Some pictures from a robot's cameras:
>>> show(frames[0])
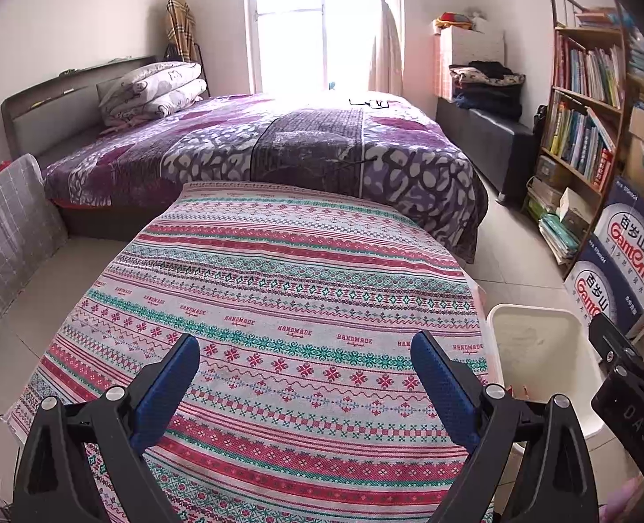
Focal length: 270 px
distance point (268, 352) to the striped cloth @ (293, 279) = 118 millimetres
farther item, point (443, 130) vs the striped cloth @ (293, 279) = point (443, 130)
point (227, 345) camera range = 290 millimetres
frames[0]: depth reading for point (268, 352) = 288 millimetres
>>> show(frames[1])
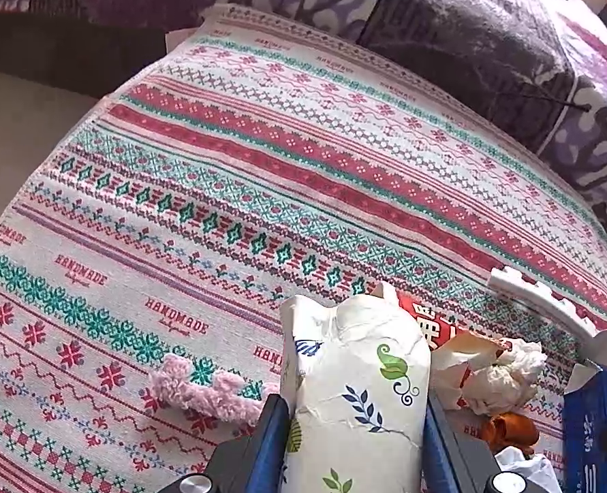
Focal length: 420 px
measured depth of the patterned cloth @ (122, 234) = 255 millimetres
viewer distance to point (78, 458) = 178 millimetres
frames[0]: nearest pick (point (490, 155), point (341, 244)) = point (341, 244)
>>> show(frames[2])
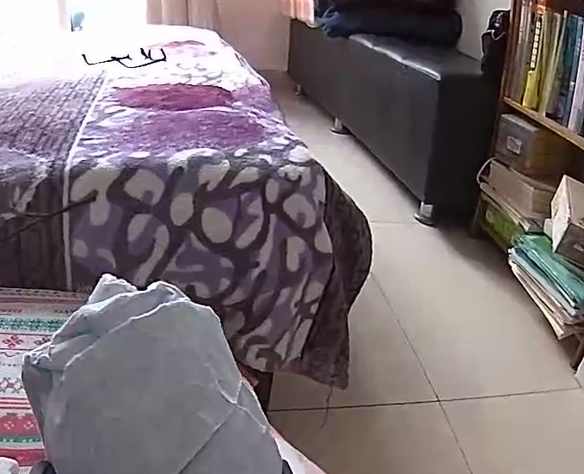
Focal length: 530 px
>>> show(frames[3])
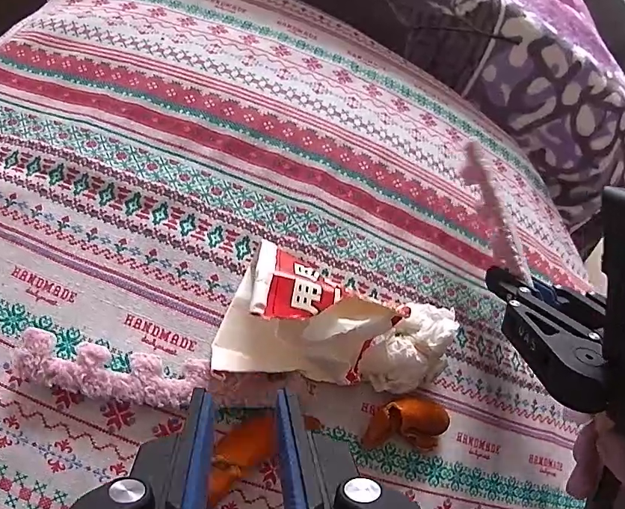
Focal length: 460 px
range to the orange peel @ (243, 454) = 211 millimetres
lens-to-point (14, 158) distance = 245 millimetres
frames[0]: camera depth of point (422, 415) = 229 millimetres
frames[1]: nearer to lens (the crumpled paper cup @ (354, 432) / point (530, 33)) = the crumpled paper cup @ (354, 432)
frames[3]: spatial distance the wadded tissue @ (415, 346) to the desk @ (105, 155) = 221 millimetres
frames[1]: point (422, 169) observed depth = 340 millimetres
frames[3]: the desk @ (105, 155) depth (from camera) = 267 millimetres
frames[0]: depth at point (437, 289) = 356 millimetres
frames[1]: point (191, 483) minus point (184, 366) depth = -135 millimetres
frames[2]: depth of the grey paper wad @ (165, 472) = 87 millimetres
